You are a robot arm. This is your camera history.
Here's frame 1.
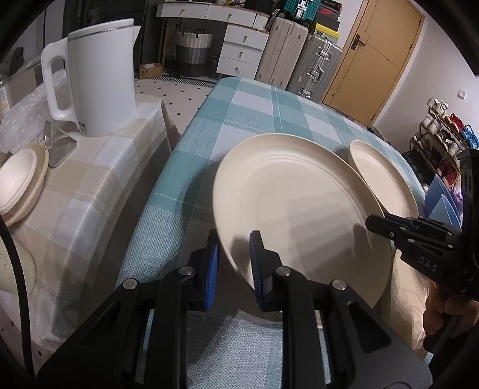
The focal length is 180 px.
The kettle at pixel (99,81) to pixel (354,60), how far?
~2801 mm
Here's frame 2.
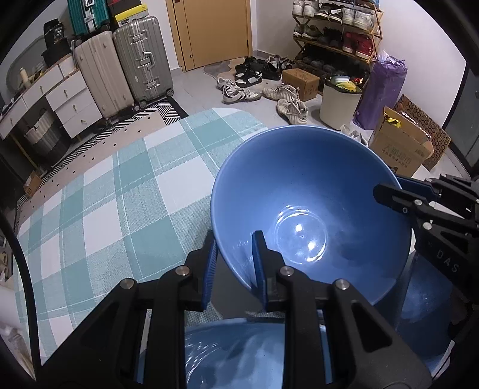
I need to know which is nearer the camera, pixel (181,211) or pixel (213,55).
Pixel (181,211), by the look of it.
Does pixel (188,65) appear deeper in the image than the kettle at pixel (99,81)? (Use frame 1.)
Yep.
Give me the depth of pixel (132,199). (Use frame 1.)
Close to 385 mm.
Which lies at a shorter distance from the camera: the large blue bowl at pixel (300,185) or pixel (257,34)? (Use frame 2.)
The large blue bowl at pixel (300,185) is nearer.
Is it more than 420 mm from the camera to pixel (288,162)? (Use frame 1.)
Nope.
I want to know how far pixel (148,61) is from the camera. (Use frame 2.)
Looks like 1150 mm.
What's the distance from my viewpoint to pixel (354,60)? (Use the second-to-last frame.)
Looks like 1637 mm.
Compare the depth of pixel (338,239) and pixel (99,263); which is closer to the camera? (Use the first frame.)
I'd say pixel (338,239).
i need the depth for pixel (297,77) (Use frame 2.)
About 1234 mm.
